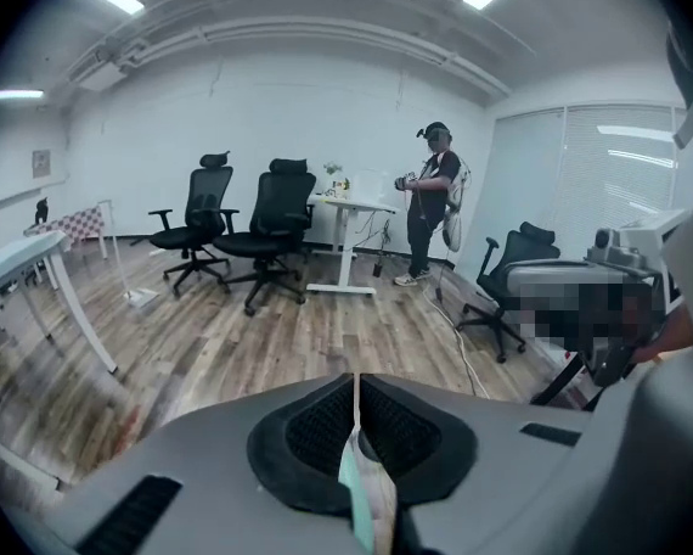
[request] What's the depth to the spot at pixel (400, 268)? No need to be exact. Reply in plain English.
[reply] Looks like 8 ft.
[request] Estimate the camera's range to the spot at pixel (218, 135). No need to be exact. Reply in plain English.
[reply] I'd say 6 ft.
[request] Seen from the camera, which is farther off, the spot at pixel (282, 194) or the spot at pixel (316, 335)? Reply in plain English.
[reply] The spot at pixel (282, 194) is the farther one.
